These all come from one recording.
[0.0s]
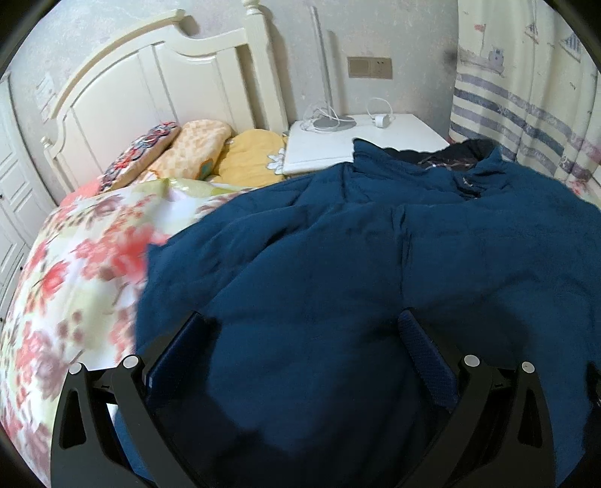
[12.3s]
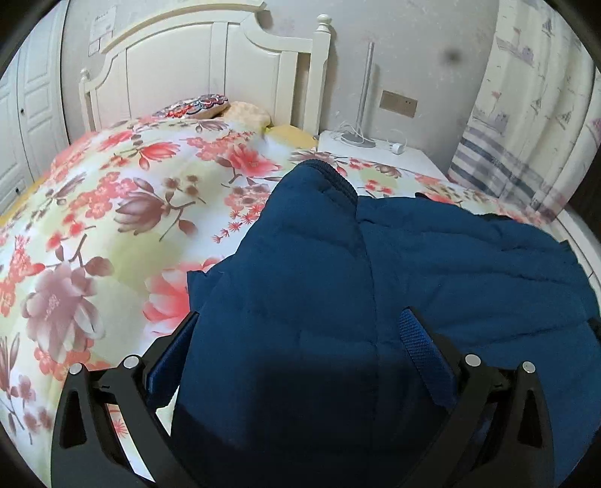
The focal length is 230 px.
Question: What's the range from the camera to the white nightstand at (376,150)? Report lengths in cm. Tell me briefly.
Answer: It's roughly 84.6 cm from the lens.

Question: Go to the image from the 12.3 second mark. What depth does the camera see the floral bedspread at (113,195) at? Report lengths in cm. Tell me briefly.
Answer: 16.4 cm, roughly.

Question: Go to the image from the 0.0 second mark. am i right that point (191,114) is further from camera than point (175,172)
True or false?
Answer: true

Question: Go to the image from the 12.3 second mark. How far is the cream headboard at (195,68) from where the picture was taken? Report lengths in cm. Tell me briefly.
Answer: 75.0 cm from the camera.

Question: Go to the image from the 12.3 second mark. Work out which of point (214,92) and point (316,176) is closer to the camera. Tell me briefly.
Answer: Pretty sure it's point (316,176).

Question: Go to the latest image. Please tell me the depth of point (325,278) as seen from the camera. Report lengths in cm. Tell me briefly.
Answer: Roughly 12.0 cm from the viewpoint.

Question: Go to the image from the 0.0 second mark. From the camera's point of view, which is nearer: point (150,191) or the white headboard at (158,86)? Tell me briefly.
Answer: Point (150,191) is closer to the camera.

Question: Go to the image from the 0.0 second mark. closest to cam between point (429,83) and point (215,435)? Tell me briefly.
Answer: The closer one is point (215,435).

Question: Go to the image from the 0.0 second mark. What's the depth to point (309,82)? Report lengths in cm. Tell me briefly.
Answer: It's 71.3 cm away.

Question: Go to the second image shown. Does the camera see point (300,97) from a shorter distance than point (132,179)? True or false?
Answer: false

